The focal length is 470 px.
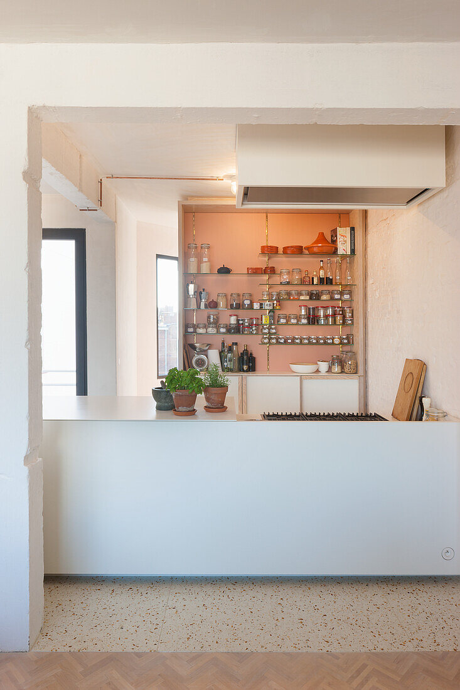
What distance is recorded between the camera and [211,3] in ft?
5.54

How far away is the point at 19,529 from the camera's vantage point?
6.49 ft

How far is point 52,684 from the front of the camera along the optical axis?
180cm

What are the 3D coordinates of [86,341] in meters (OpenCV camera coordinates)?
(-1.49, -0.04, 4.82)

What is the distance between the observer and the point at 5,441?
1982 mm

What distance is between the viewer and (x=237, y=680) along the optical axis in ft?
5.96

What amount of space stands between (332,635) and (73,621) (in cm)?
120

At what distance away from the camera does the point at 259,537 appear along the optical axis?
249 centimetres

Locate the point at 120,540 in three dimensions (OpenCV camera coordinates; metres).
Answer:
(-0.59, 1.04, 2.49)

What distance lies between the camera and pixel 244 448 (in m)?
2.50

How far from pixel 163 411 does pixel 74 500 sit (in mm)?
667

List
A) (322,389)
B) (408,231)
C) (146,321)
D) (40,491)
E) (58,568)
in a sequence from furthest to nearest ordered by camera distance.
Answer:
(146,321), (322,389), (408,231), (58,568), (40,491)

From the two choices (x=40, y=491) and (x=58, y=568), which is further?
(x=58, y=568)

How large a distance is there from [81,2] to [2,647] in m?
2.58

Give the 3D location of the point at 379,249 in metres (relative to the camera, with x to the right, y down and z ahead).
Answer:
(1.28, -0.82, 4.00)

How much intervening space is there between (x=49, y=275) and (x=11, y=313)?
10.2 ft

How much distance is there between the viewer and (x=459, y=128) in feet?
8.47

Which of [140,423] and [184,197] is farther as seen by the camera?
[184,197]

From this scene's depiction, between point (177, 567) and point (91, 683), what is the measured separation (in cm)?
74

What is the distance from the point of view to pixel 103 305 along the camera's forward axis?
4773mm

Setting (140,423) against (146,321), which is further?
(146,321)

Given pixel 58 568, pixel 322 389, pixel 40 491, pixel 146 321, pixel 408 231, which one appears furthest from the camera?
pixel 146 321

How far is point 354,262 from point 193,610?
3.44 meters
